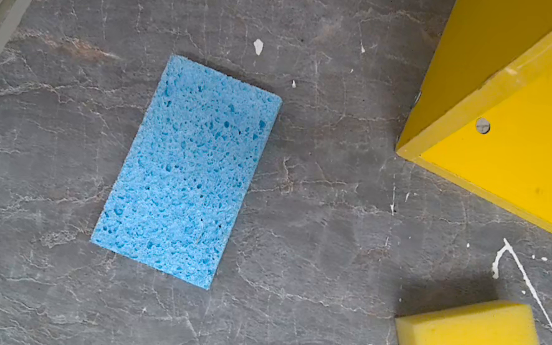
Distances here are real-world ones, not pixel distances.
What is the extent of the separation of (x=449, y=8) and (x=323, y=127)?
0.405ft

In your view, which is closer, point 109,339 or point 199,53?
point 109,339

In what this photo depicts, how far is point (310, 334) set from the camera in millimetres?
252

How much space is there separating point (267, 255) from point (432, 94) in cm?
13.4

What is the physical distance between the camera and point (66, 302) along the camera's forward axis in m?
0.25

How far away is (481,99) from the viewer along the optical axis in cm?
18.7

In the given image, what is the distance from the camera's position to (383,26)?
298 millimetres

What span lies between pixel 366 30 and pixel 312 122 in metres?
0.07

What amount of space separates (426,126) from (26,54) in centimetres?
25.5

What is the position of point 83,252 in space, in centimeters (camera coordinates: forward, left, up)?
(25.2, 11.9, -4.6)

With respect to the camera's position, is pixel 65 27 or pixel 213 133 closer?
pixel 213 133

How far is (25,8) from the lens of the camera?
282 mm

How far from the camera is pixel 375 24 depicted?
29.8cm

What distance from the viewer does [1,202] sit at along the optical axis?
25.5 centimetres

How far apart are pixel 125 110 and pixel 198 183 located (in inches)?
2.77

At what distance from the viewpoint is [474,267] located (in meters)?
0.27

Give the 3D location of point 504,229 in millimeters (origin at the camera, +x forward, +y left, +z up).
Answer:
(274, -149, -35)

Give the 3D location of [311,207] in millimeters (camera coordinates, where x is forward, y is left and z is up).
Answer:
(268, -23, -21)

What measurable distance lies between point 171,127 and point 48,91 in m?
0.09

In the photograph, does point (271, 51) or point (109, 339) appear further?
point (271, 51)

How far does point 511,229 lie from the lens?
275 mm
